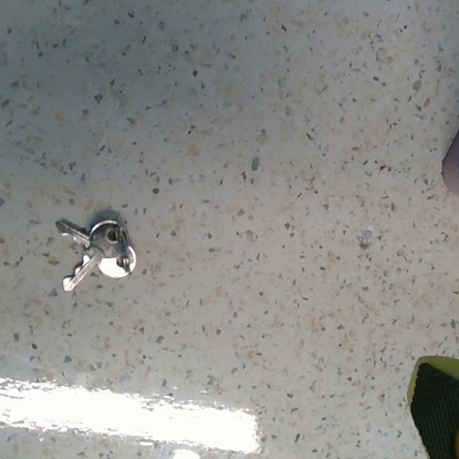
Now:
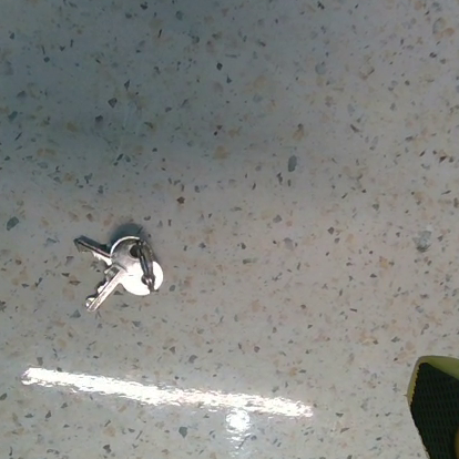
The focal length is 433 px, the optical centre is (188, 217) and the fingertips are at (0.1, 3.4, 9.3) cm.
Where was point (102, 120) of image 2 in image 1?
[88, 113]
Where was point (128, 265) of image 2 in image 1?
[105, 248]
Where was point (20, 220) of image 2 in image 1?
[6, 200]
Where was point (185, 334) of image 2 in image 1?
[154, 315]
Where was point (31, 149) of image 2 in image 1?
[21, 135]
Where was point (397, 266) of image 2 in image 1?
[343, 261]
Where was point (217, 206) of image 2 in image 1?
[188, 198]
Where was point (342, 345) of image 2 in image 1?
[294, 331]
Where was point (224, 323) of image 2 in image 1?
[190, 306]
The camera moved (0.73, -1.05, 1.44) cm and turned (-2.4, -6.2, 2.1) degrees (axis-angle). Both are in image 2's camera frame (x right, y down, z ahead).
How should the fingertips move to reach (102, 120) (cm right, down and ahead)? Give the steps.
Match in image 1: (88, 113)
Lens distortion: small
Corrected for the turn = (88, 113) rotated by (2.4, 6.2, -2.1) degrees = (132, 99)
Parallax in x = 132 − 102 = 30 px
Pixels from centre = 132 − 188 = -56 px
Depth = (focal length × move right − pixels from centre × move ahead) / parallax = (433 × 0.73 − (-56) × 1.44) / 30 = (316.09 − (-80.64)) / 30 = 396.73 / 30 = 13.2 cm
Right of the camera = (x − centre x) × depth / focal length = (102 − 188) × 13.2 / 433 = -2.6 cm
Down from the camera = (y − centre y) × depth / focal length = (120 − 217) × 13.2 / 433 = -3.0 cm
Offset = (right, down, depth) − fingertips = (-2.6, -3.0, 13.2) − (0.1, 3.4, 9.3) = (-2.7, -6.4, 3.9) cm
Is that point where the fingertips would close? no
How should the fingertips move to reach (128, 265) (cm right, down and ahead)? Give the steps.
Match in image 1: (105, 248)
Lens distortion: small
Corrected for the turn = (105, 248) rotated by (2.4, 6.2, -2.1) degrees = (154, 232)
Parallax in y = 232 − 265 = -33 px
Pixels from centre = 232 − 217 = 15 px
Depth = (focal length × move down − pixels from centre × move ahead) / parallax = (433 × (-1.05) − 15 × 1.44) / (-33) = (-454.65 − 21.6) / (-33) = -476.25 / (-33) = 14.4 cm
Right of the camera = (x − centre x) × depth / focal length = (128 − 188) × 14.4 / 433 = -2.0 cm
Down from the camera = (y − centre y) × depth / focal length = (265 − 217) × 14.4 / 433 = 1.6 cm
Offset = (right, down, depth) − fingertips = (-2.0, 1.6, 14.4) − (0.1, 3.4, 9.3) = (-2.1, -1.8, 5.1) cm
Is that point where the fingertips would close? no
